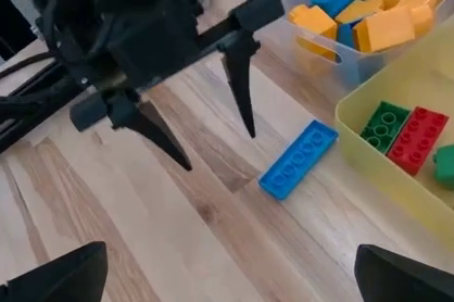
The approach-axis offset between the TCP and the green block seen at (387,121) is 27cm.
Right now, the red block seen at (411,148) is 31cm from the gripper tips.
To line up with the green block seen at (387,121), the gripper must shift right.
